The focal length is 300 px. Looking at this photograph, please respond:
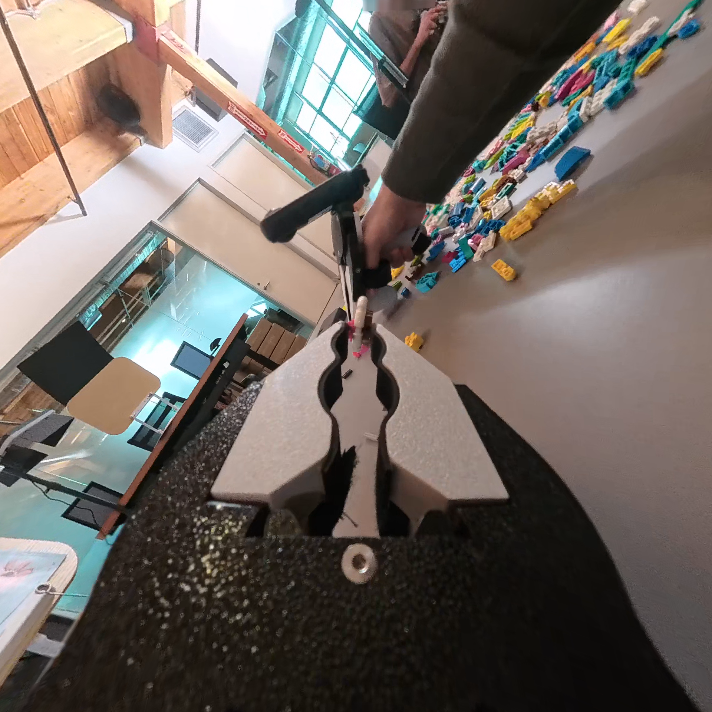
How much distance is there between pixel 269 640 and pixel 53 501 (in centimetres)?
453.5

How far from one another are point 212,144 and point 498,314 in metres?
5.508

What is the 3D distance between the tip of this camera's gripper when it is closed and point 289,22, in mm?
5620

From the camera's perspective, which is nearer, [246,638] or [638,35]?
[246,638]

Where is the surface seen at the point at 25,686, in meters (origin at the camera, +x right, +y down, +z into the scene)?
(-0.705, 0.706, 0.637)

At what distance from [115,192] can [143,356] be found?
2000 millimetres

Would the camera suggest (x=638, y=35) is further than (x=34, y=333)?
No

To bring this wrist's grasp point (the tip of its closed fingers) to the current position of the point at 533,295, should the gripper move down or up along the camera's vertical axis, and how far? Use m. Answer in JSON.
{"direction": "up", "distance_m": 0.023}

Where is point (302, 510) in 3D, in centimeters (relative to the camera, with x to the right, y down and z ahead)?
(-1.3, 3.7, 7.1)

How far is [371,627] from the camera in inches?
1.69

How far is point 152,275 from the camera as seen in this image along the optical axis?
3681 millimetres

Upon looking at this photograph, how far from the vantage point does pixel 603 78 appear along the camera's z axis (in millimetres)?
246

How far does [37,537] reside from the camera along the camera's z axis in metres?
2.905

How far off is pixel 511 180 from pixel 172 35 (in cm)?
436.0

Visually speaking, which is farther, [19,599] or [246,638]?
[19,599]

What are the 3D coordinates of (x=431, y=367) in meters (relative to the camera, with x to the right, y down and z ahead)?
(0.026, 0.004, 0.103)

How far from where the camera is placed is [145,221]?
3637mm

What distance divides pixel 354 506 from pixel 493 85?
331 millimetres

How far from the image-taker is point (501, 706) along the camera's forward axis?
0.037 metres

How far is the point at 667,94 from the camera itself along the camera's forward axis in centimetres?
18.8

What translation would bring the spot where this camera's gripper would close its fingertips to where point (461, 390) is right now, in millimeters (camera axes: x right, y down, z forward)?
(32, 26, -59)

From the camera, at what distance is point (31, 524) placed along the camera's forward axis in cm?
291.2

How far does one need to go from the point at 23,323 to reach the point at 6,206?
1.178 meters

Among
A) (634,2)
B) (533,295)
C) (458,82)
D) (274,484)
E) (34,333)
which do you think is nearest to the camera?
(274,484)

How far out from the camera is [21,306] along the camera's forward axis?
2917 millimetres

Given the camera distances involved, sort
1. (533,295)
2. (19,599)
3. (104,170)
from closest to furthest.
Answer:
(533,295)
(19,599)
(104,170)

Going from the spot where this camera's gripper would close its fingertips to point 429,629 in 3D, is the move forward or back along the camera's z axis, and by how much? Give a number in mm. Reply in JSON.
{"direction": "back", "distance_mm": 109}
